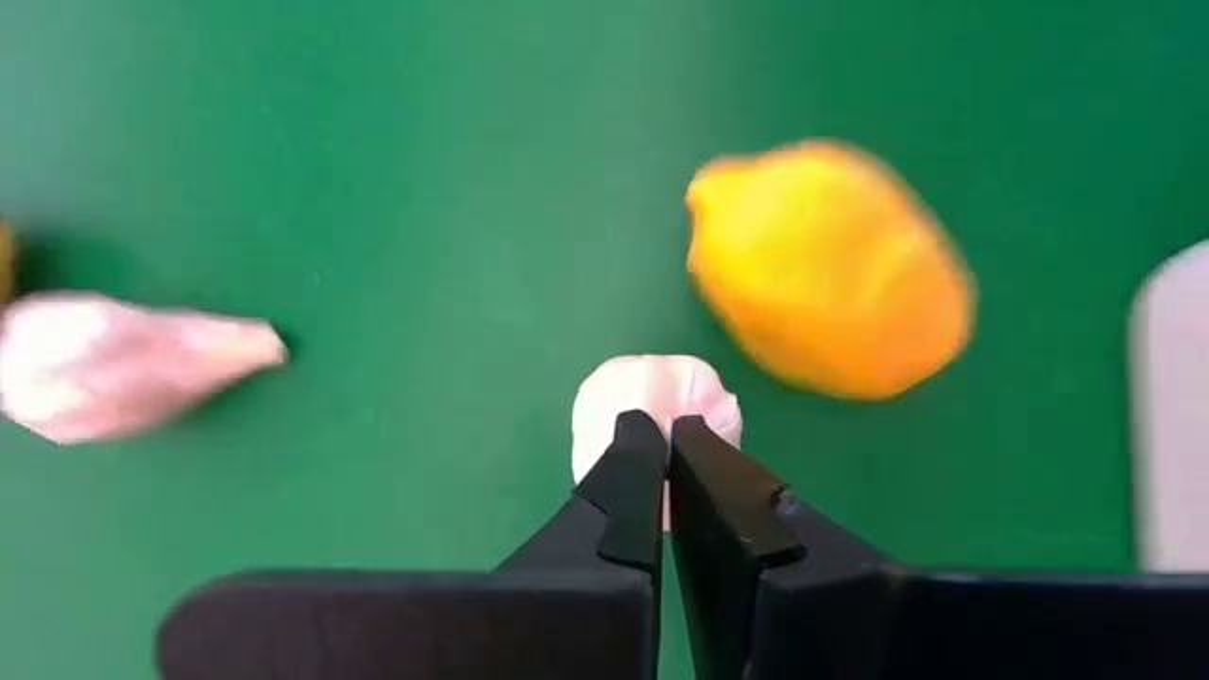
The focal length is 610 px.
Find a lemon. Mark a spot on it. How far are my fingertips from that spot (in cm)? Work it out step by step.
Where the fingertips would meet: pixel (666, 453), depth ≈ 11.0 cm
Lemon: pixel (828, 267), depth ≈ 12.7 cm
Ahead = object depth − fingertip depth = 12.7 − 11.0 = 1.7 cm
Right of the fingertips ≈ 3.5 cm
Down from the fingertips ≈ -3.5 cm
Straight-line distance = √(ahead² + right² + down²) = √(1.7² + 3.5² + (-3.5)²) = 5.2 cm
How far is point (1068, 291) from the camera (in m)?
0.163
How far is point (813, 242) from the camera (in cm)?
12.7
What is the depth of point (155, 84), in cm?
19.7
